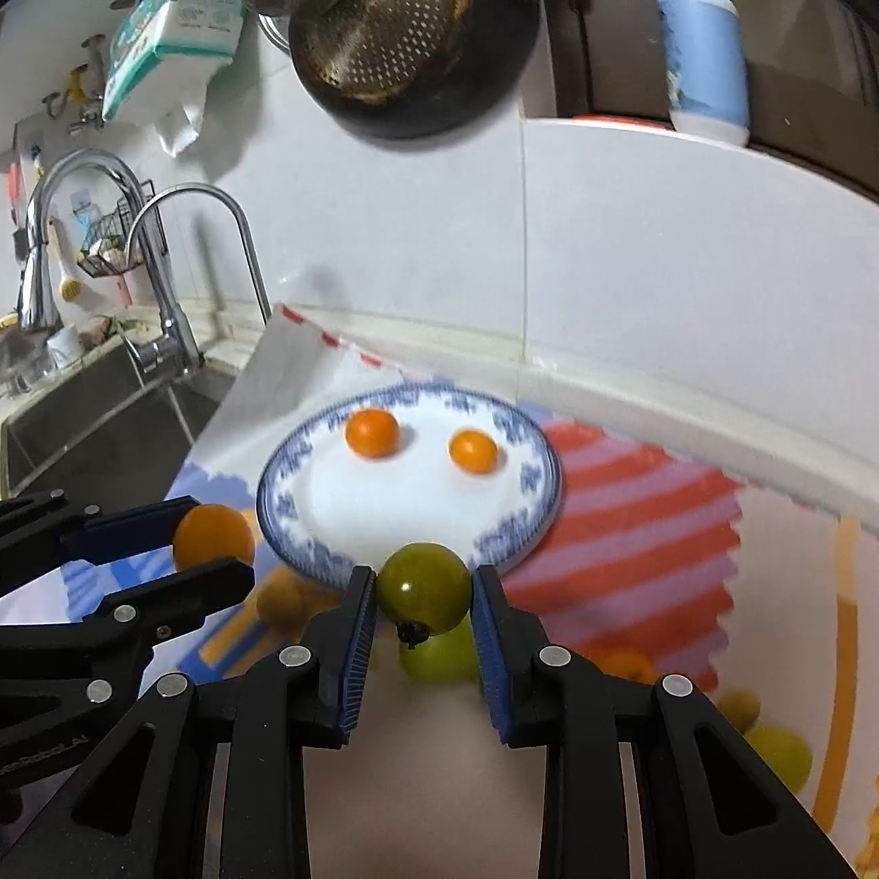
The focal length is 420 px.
Question: To bring the yellow-green fruit at (x=738, y=706) horizontally closer to the small dark green tomato at (x=422, y=587), is moving it rightward in the image the wrong way?
Answer: Yes

Question: Trading the positions of the yellow-green fruit at (x=738, y=706) and the small dark green tomato at (x=422, y=587), which of them, the small dark green tomato at (x=422, y=587) or the yellow-green fruit at (x=738, y=706), moves to the left?
Answer: The yellow-green fruit

